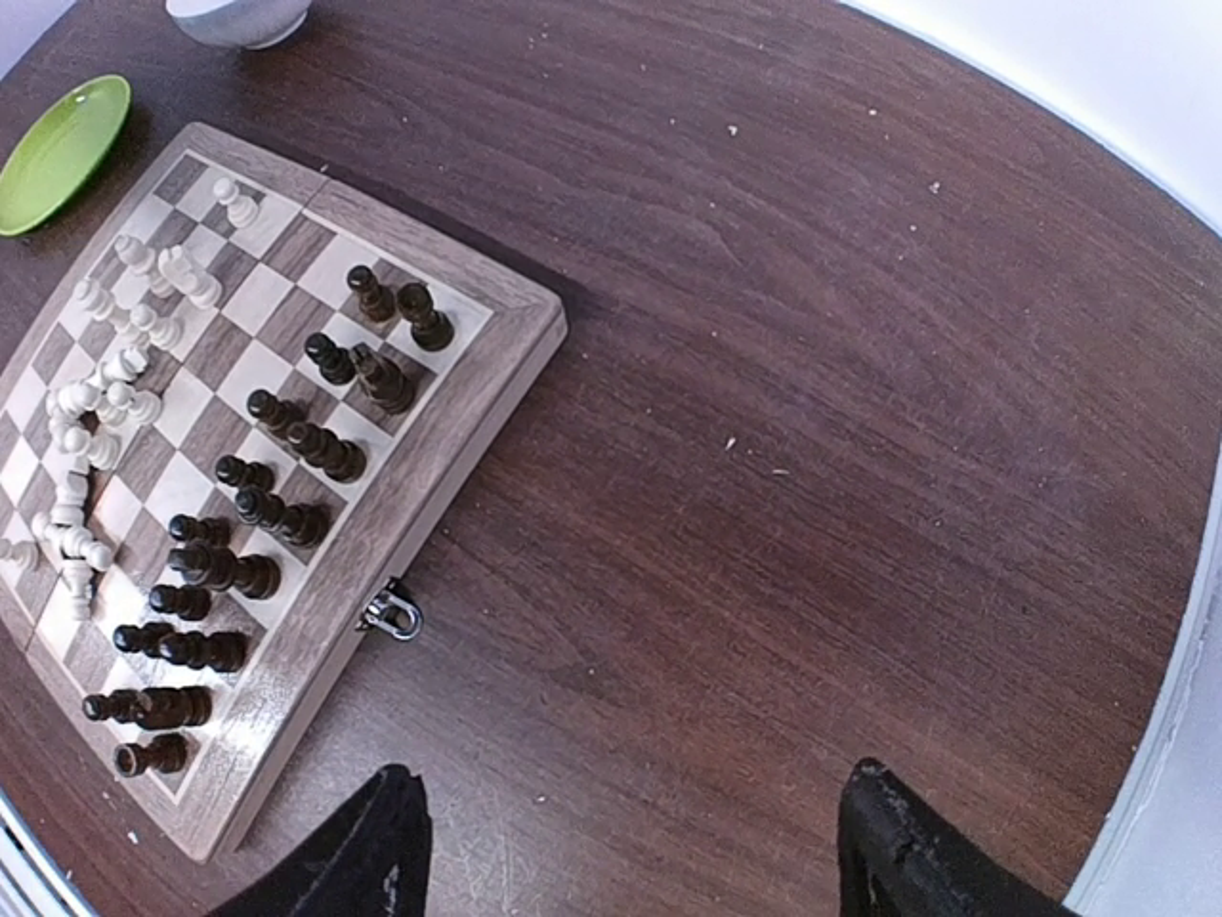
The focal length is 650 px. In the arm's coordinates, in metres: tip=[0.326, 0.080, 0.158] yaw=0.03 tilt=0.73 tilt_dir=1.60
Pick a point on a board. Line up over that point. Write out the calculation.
Board: pixel (281, 268)
Going straight down, the gripper lands at: (633, 718)
Gap right in the image ~ -0.157 m
Gap up in the image ~ 0.190 m
Image right, in the arm's axes = (cos(yaw), sin(yaw)) = (cos(0.03), sin(0.03)) = (1.000, 0.030)
Image up, in the arm's axes = (-sin(yaw), cos(yaw)) = (-0.030, 1.000)
Move = gap right * image right + gap up * image up = -0.157 * (1.000, 0.030) + 0.190 * (-0.030, 1.000) = (-0.163, 0.185) m
New position = tip + move = (0.326, 0.080) + (-0.163, 0.185) = (0.163, 0.265) m
Length of the move = sqrt((-0.163)**2 + 0.185**2) = 0.247 m
Lined up to begin with (within 0.02 m)? 0.247 >= 0.02, so no
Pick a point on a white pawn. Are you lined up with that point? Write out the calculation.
White pawn: pixel (239, 209)
Going straight down, the gripper lands at: (633, 718)
Gap right in the image ~ -0.185 m
Gap up in the image ~ 0.224 m
Image right, in the arm's axes = (cos(yaw), sin(yaw)) = (cos(0.03), sin(0.03)) = (1.000, 0.030)
Image up, in the arm's axes = (-sin(yaw), cos(yaw)) = (-0.030, 1.000)
Move = gap right * image right + gap up * image up = -0.185 * (1.000, 0.030) + 0.224 * (-0.030, 1.000) = (-0.192, 0.218) m
New position = tip + move = (0.326, 0.080) + (-0.192, 0.218) = (0.134, 0.298) m
Length of the move = sqrt((-0.192)**2 + 0.218**2) = 0.290 m
Lined up (within 0.02 m)? 0.290 >= 0.02, so no
